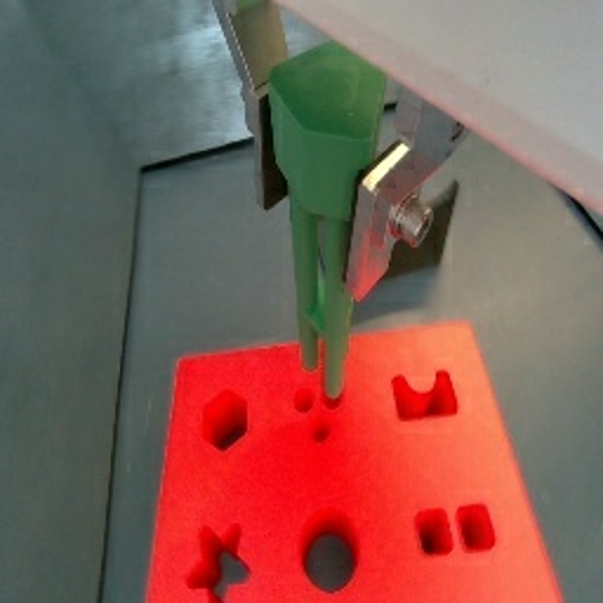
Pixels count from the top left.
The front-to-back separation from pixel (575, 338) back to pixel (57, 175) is 0.06 meters.
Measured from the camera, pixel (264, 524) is 0.23 meters away.
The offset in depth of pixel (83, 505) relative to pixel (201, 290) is -0.12 meters.
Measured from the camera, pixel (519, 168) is 0.44 meters away.
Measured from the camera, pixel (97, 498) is 0.28 meters away.
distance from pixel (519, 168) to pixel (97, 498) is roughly 0.51 meters
